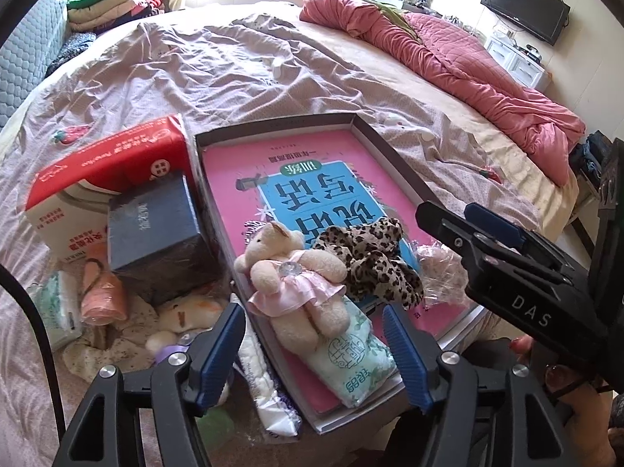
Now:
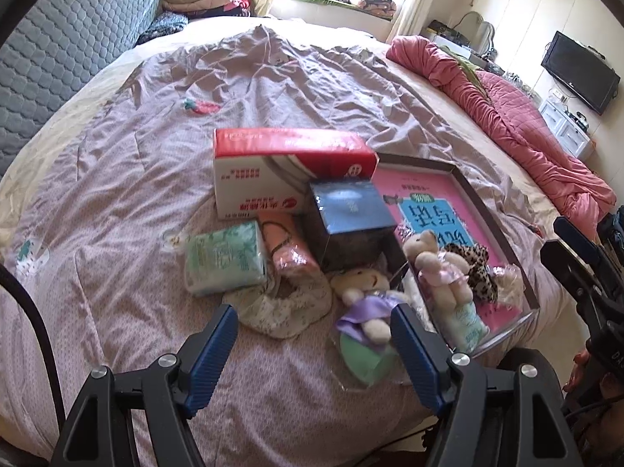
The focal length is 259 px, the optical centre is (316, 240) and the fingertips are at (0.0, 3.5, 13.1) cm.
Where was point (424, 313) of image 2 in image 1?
[252, 364]
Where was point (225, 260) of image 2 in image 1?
[46, 318]
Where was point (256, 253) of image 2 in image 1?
[59, 309]
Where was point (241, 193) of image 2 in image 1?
[63, 235]
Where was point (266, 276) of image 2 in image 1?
[78, 330]
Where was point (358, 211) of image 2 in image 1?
[149, 228]
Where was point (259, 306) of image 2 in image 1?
[83, 361]
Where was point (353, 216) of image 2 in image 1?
[142, 238]
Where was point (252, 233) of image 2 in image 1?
[55, 287]
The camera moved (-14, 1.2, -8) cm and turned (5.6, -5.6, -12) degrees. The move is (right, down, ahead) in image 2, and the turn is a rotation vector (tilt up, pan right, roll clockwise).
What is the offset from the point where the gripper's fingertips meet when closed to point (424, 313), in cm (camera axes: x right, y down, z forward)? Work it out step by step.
In image 1: (252, 364)
Lens distortion: too large to triangulate
Depth ≈ 21.4 cm
Right of the camera ≈ 9.8 cm
Down from the camera ≈ 6.7 cm
Offset = (right, down, depth) − fingertips = (9.8, 6.7, 21.4) − (0.0, 3.5, 13.1) = (9.8, 3.2, 8.3) cm
Between the fingers? no
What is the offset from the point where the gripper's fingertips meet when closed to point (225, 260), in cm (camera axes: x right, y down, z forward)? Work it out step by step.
In image 1: (46, 318)
Lens distortion: too large to triangulate
Depth ≈ 21.0 cm
Right of the camera ≈ -7.8 cm
Down from the camera ≈ 1.7 cm
Offset = (right, down, depth) − fingertips = (-7.8, 1.7, 21.0) − (0.0, 3.5, 13.1) = (-7.8, -1.8, 7.9) cm
Between the fingers? no
